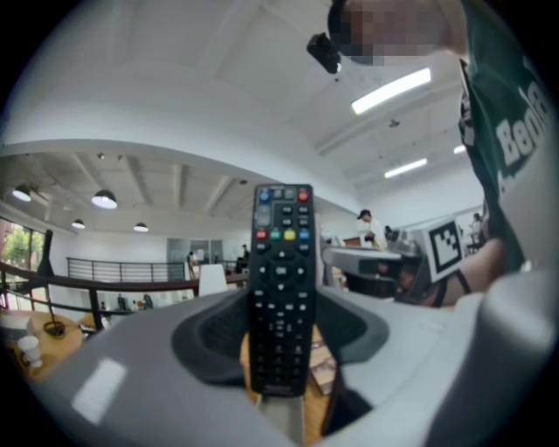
Input: Depth of the surface at x=326, y=120 from the viewer?
Output: Maybe 231 centimetres.
Input: Depth to the surface at x=204, y=181, please.
Output: Close to 409 centimetres.
Input: Tell me by how much the surface at x=327, y=154 is farther from the camera than the surface at x=366, y=256.
Output: Looks like 285 centimetres.
Input: Which object has the greater depth, the surface at x=355, y=179 or the surface at x=228, y=209?
Output: Probably the surface at x=228, y=209.
